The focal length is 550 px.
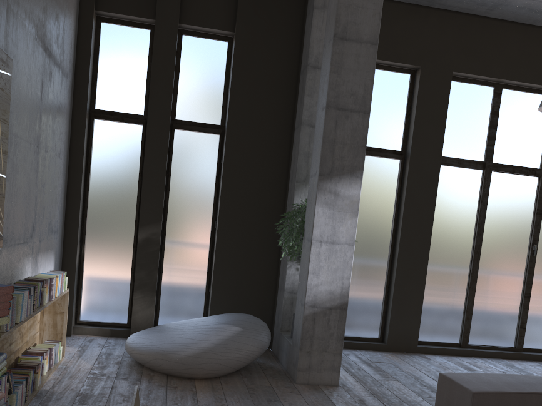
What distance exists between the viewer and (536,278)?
8.93 m

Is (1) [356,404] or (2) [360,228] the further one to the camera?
(2) [360,228]

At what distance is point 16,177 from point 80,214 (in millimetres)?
2469

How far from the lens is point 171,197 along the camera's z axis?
25.4 feet

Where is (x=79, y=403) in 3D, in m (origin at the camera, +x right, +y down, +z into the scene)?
(-1.70, 1.77, 4.63)

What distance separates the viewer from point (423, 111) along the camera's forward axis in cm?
842

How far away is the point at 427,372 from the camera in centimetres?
713

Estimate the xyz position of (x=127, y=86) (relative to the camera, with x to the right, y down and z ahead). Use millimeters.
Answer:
(-1951, -1569, 7680)

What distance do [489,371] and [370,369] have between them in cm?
189

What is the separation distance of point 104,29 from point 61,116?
1699mm

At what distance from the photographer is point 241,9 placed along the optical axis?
7661 mm

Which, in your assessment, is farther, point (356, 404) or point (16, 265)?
point (356, 404)

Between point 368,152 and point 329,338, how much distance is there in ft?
11.0

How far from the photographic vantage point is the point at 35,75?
533cm

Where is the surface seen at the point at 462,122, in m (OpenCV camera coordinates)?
(2.95, -1.21, 8.75)

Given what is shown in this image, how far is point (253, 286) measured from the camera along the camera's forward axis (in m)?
7.59

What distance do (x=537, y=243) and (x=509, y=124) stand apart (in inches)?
76.3

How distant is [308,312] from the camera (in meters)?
6.00

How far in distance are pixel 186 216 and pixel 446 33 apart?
15.3 ft

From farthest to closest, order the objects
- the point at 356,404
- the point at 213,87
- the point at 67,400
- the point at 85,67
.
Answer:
the point at 213,87, the point at 85,67, the point at 356,404, the point at 67,400

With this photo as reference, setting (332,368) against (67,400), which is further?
(332,368)

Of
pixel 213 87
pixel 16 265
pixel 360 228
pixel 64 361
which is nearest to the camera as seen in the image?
pixel 16 265

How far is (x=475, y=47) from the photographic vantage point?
859 cm
